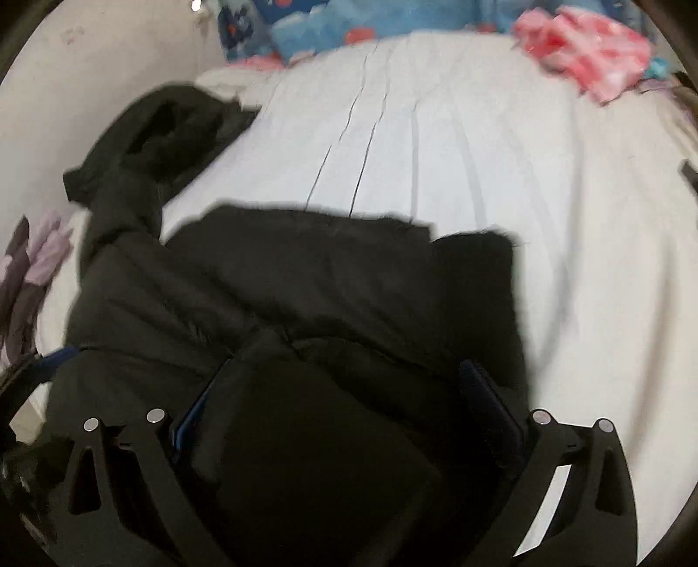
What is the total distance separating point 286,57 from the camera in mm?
607

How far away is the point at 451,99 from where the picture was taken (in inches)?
12.14

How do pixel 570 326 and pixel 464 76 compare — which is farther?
pixel 464 76

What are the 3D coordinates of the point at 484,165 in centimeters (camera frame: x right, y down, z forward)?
(13.9, -11.8, 23.0)

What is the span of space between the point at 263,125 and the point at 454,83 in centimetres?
36.8

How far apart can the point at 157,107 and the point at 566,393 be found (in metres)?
0.784

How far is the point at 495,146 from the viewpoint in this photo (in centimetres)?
23.7

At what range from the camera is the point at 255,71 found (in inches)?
25.27

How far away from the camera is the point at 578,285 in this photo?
135mm

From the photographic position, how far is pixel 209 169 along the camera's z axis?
0.454 metres

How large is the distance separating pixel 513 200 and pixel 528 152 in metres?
0.087

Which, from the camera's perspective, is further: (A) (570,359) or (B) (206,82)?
(B) (206,82)

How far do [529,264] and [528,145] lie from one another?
0.169 metres

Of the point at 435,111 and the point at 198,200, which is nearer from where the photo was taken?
the point at 435,111

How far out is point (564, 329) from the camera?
0.125m

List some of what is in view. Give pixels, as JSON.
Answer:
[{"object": "jacket", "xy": [306, 284]}]

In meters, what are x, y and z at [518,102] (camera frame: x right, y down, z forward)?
(0.250, -0.261, 0.267)

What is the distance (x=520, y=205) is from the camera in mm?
194
